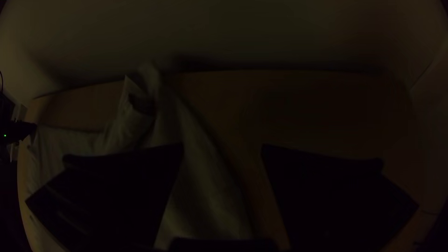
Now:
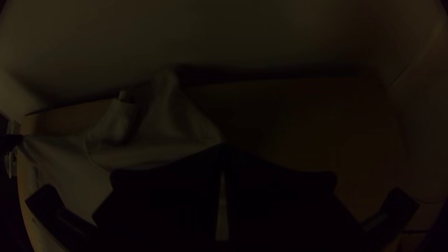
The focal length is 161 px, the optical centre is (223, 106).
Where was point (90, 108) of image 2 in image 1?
[111, 89]
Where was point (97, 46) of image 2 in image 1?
[133, 15]
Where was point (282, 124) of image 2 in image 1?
[330, 113]
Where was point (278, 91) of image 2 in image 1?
[324, 81]
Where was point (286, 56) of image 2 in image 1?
[328, 50]
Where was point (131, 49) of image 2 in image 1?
[174, 22]
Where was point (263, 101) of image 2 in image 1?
[312, 90]
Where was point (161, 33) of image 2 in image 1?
[213, 7]
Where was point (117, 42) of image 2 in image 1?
[160, 12]
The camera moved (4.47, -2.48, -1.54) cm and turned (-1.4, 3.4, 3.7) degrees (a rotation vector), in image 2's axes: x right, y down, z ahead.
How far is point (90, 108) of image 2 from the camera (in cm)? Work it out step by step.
In image 1: (111, 89)
Lens distortion: too large to triangulate
Depth ≈ 21.0 cm
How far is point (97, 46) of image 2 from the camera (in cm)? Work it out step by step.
In image 1: (133, 15)
Lens distortion: too large to triangulate
Depth ≈ 15.3 cm
